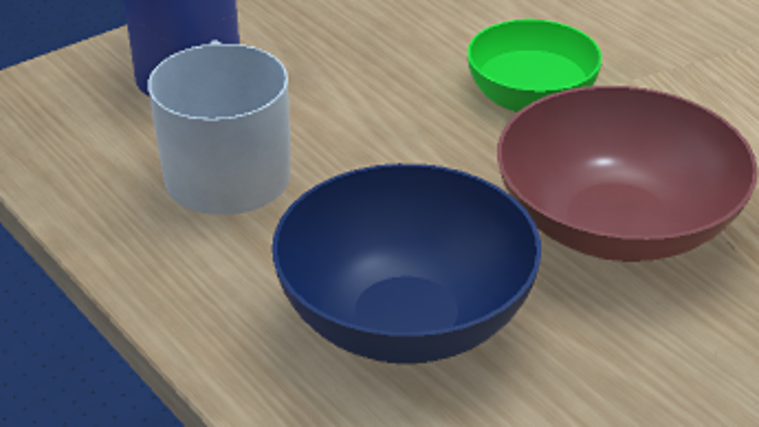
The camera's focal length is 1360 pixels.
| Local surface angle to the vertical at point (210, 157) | 1 deg |
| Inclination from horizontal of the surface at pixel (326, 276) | 41 deg |
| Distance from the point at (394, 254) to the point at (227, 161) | 128 mm |
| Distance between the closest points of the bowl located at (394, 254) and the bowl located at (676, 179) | 10 mm |
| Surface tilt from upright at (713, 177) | 41 deg |
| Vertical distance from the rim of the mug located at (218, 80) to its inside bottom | 75 mm |
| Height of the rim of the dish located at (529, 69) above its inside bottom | 23 mm |
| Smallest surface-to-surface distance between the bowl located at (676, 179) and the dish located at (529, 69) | 38 mm |
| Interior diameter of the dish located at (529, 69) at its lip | 99 mm |
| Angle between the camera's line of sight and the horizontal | 38 deg |
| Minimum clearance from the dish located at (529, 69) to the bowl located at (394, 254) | 151 mm |
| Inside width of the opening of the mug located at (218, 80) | 91 mm |
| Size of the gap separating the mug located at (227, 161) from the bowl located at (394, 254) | 65 mm |
